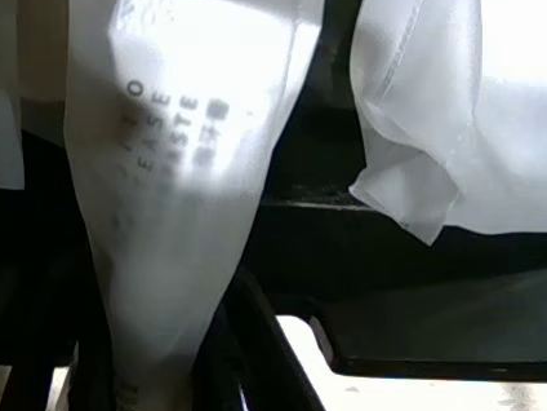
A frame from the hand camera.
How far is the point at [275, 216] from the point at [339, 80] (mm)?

30 millimeters

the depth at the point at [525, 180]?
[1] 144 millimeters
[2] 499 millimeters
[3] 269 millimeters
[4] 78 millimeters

1

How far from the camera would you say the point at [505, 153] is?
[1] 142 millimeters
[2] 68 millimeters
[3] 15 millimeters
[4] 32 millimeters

1

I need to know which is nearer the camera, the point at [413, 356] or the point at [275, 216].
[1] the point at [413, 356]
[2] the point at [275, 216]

1

